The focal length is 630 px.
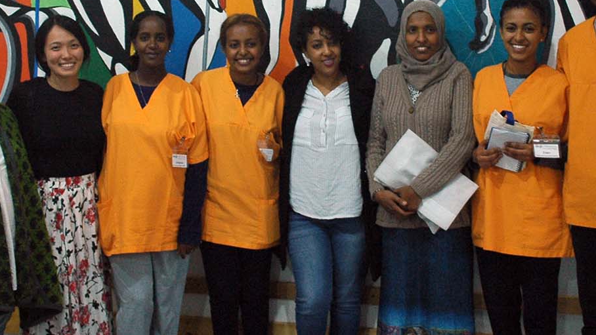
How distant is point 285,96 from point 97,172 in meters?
0.88

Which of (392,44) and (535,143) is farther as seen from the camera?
(392,44)

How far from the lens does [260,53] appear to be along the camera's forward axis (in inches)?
114

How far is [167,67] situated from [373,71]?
112cm

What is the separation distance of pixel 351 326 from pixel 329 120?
928mm

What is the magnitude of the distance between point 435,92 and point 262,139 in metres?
0.78

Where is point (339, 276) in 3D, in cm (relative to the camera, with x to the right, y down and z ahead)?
(19, 48, 286)

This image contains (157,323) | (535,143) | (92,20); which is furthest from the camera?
(92,20)

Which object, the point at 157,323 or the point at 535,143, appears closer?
the point at 535,143

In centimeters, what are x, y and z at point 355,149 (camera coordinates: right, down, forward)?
(25, -8, 277)

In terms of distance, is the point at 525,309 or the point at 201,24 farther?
the point at 201,24

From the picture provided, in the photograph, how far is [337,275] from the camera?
2.87m

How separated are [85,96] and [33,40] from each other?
1.12m

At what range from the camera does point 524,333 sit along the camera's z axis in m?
2.84

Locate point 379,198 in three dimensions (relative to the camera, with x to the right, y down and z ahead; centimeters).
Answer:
(34, 13, 264)

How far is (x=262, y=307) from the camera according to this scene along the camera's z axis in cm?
296

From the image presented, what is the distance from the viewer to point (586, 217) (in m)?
2.35

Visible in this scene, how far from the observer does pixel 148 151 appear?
2737mm

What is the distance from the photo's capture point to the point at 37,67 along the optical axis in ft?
12.1

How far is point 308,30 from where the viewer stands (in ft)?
9.24

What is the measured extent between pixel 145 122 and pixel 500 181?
1.51m

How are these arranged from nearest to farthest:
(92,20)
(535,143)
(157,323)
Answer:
(535,143) < (157,323) < (92,20)

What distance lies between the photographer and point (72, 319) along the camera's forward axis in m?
2.77
